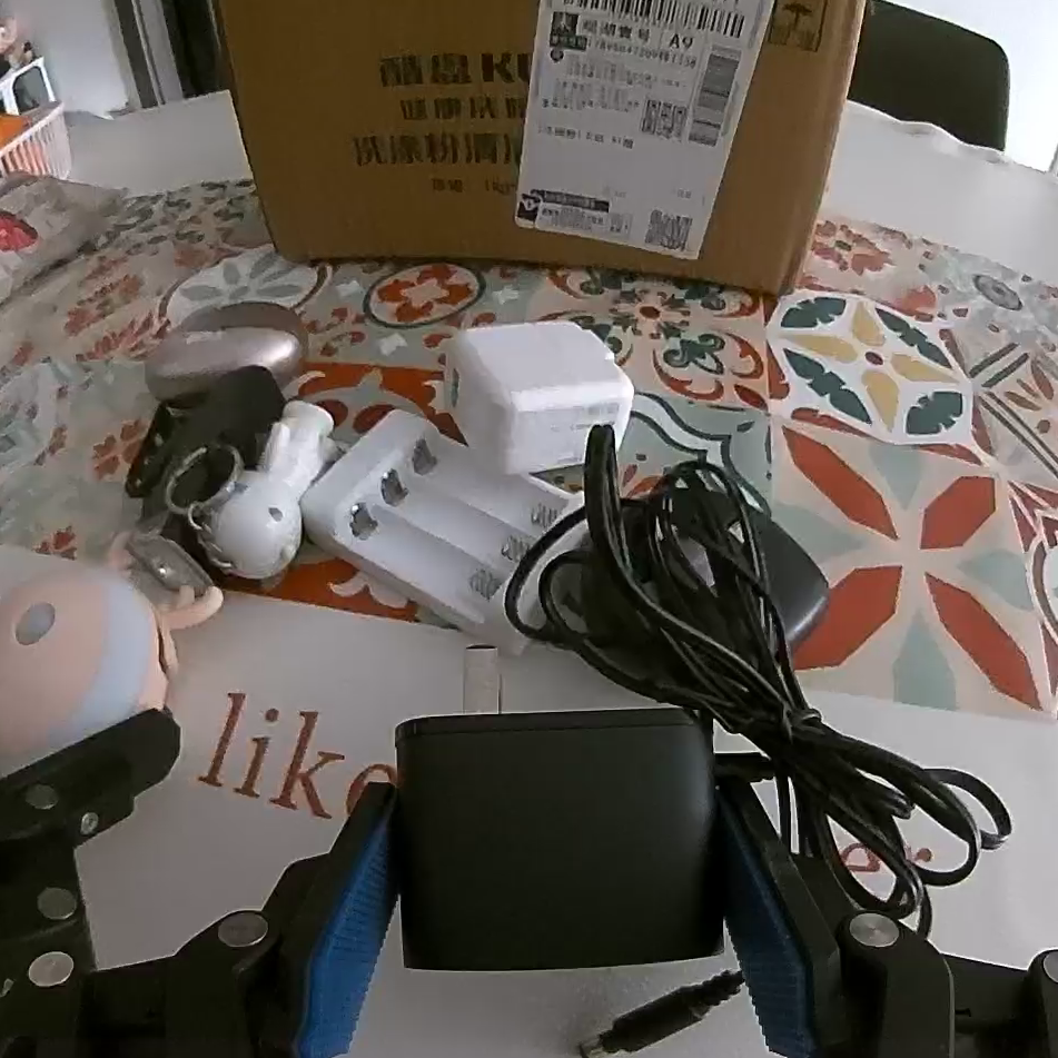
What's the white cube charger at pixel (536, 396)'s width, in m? approx. 0.050 metres
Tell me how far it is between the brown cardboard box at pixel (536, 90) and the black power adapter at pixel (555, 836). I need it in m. approx. 0.234 metres
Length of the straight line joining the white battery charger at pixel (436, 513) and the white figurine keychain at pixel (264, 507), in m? approx. 0.048 metres
